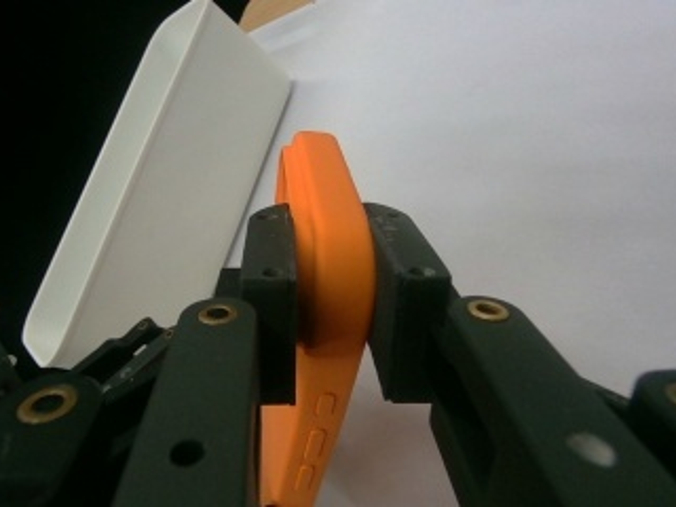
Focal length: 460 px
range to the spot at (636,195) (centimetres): 18
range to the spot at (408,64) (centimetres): 30
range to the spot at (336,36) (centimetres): 37
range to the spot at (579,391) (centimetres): 5
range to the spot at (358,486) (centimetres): 21
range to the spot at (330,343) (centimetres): 8
